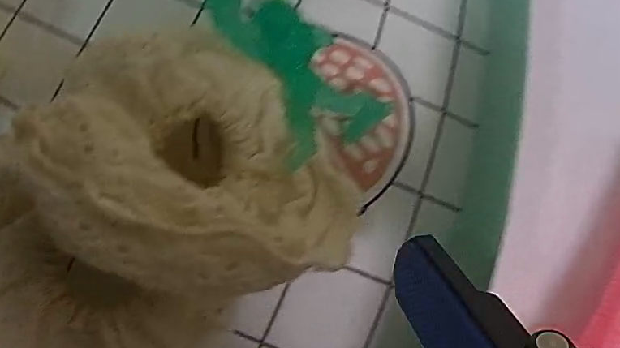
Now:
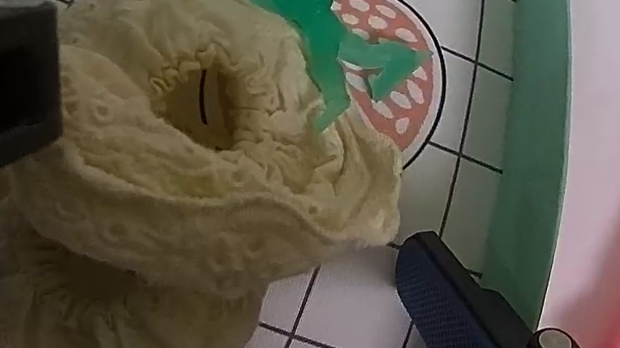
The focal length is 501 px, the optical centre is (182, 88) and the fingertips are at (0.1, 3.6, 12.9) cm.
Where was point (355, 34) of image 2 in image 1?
[333, 85]
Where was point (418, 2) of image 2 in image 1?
[394, 54]
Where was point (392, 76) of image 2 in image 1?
[363, 123]
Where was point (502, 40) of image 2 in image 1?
[471, 91]
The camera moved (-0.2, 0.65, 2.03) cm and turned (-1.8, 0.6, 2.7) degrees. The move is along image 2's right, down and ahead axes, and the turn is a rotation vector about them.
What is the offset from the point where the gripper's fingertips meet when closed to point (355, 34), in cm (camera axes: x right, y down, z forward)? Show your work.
In image 1: (333, 85)
Lens distortion: too large to triangulate
Depth by eye ≈ 12.2 cm
Right of the camera ≈ 4.4 cm
Down from the camera ≈ -1.4 cm
From the fingertips = (right, down, depth) - fingertips = (4.4, -1.4, 12.2) - (0.1, 3.6, 12.9) = (4.3, -5.0, -0.7) cm
Would the fingertips close on that exact spot? no
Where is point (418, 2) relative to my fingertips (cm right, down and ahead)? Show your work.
In image 1: (394, 54)
Lens distortion: too large to triangulate
Depth by eye ≈ 13.8 cm
Right of the camera ≈ 7.1 cm
Down from the camera ≈ -2.6 cm
From the fingertips = (right, down, depth) - fingertips = (7.1, -2.6, 13.8) - (0.1, 3.6, 12.9) = (7.0, -6.2, 0.9) cm
Would the fingertips close on that exact spot? no
